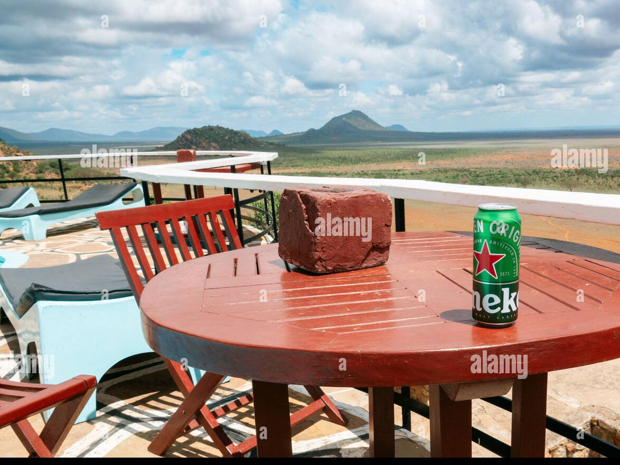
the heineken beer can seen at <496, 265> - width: 0.062 meters.
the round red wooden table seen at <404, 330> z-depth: 1.054 meters.
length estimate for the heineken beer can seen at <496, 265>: 0.164 meters.
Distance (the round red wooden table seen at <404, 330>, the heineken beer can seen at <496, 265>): 0.149 meters.
